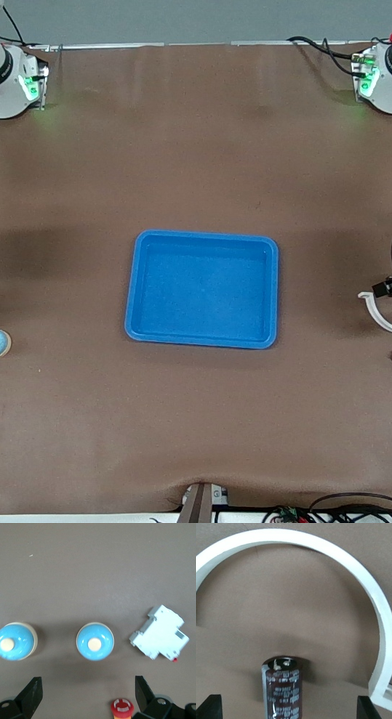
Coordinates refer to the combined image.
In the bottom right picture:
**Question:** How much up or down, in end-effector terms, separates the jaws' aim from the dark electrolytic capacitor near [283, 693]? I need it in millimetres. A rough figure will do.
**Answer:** 12 up

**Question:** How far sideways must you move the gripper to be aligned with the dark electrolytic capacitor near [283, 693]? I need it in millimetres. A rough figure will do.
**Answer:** 4 to the left

